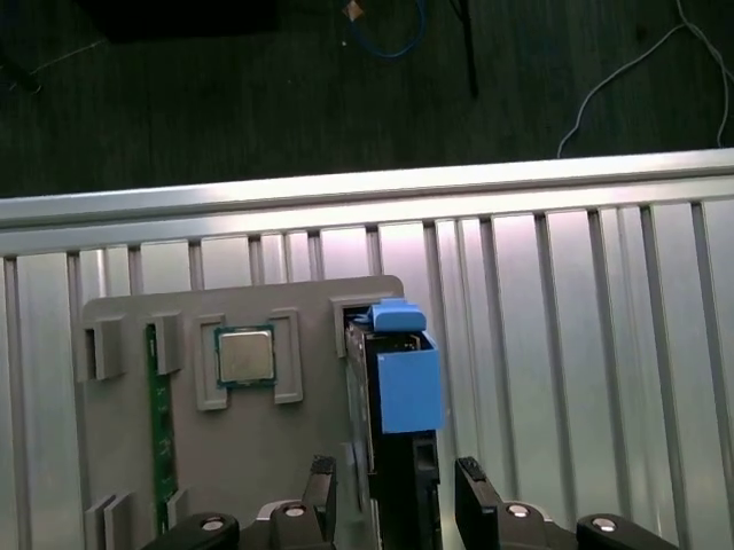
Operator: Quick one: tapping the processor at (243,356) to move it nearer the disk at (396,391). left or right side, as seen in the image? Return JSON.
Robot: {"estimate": "left"}
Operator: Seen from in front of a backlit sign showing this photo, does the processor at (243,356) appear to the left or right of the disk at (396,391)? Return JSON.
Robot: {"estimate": "left"}
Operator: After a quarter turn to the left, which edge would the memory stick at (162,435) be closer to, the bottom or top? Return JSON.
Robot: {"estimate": "bottom"}
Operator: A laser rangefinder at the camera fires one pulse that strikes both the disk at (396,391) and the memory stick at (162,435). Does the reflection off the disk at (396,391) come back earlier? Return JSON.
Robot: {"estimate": "yes"}
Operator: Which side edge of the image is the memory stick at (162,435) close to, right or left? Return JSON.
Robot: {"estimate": "left"}
